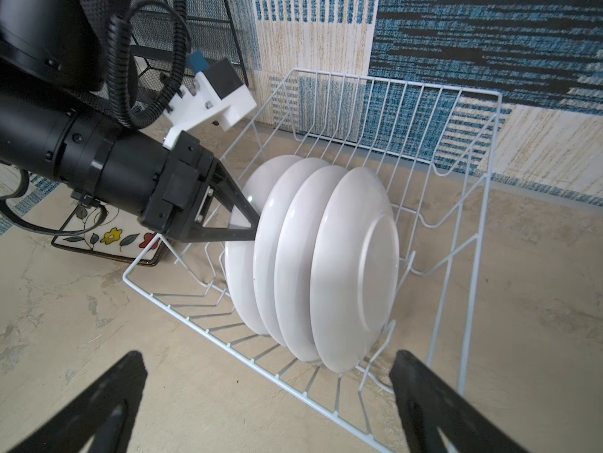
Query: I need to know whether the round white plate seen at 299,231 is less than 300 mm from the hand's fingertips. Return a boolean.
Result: True
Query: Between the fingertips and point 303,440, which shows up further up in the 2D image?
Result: The fingertips
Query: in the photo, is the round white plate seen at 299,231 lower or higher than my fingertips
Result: Higher
